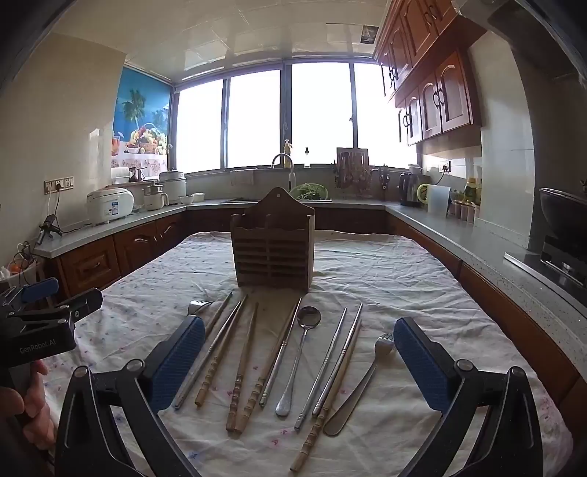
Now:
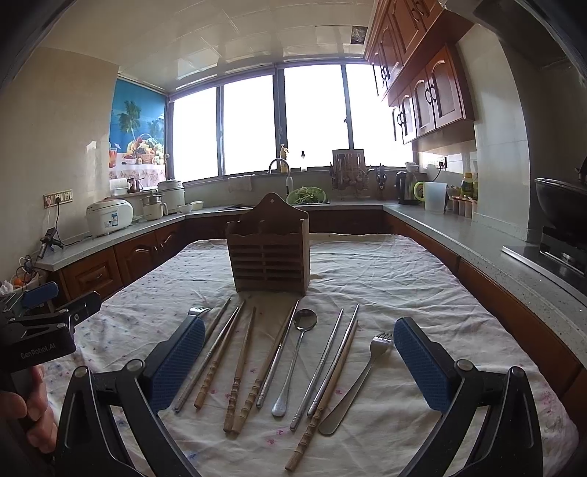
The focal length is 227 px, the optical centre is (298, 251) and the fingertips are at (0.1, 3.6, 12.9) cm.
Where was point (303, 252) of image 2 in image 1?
[308, 248]
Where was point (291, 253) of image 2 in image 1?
[296, 249]
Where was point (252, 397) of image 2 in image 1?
[255, 395]
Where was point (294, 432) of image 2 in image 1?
[299, 432]
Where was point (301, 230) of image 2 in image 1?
[308, 226]
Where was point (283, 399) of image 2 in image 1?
[287, 398]
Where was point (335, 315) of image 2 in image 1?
[338, 314]
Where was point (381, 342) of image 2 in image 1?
[386, 342]
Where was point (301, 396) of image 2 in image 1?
[305, 395]
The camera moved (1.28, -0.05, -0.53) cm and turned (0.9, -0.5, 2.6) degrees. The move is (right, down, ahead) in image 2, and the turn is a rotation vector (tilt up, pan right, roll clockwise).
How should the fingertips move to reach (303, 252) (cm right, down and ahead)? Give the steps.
Same point in image 1: (308, 248)
Lens distortion: small
Without the rotation = (308, 248) rotated by (-0.9, 0.5, -2.6) degrees = (310, 251)
Shift in x = 310 − 303 = 7 px, too small to triangulate
Estimated depth ≈ 39.5 cm
Right of the camera = (x − centre x) × depth / focal length = (303 − 298) × 39.5 / 227 = 0.9 cm
Down from the camera = (y − centre y) × depth / focal length = (252 − 251) × 39.5 / 227 = 0.2 cm
From the fingertips = (right, down, depth) − fingertips = (0.9, 0.2, 39.5) − (0.1, 3.6, 12.9) = (0.8, -3.4, 26.6) cm
Between the fingers? no
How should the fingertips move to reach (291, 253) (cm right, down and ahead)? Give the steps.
Same point in image 1: (296, 249)
Lens distortion: small
Without the rotation = (296, 249) rotated by (-0.9, 0.5, -2.6) degrees = (298, 253)
Shift in x = 298 − 291 = 7 px, too small to triangulate
Estimated depth ≈ 39.5 cm
Right of the camera = (x − centre x) × depth / focal length = (291 − 298) × 39.5 / 227 = -1.2 cm
Down from the camera = (y − centre y) × depth / focal length = (253 − 251) × 39.5 / 227 = 0.3 cm
From the fingertips = (right, down, depth) − fingertips = (-1.2, 0.3, 39.5) − (0.1, 3.6, 12.9) = (-1.3, -3.3, 26.6) cm
Between the fingers? no
